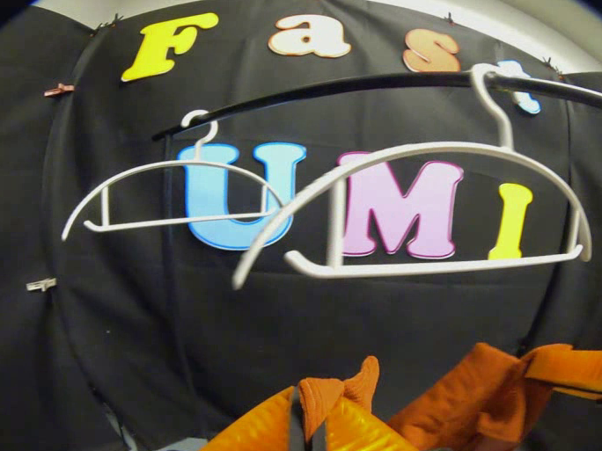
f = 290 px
distance camera the black rail at [360, 85]
(in centimeters) Answer in JSON.
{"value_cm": 22.5}
Nearer to camera: the spot at pixel [325, 205], or the spot at pixel [150, 450]? Answer in JSON.
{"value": "spot at pixel [325, 205]"}
Depth reading at the spot at pixel [106, 377]? (in centimeters) Answer in JSON.
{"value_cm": 72.0}
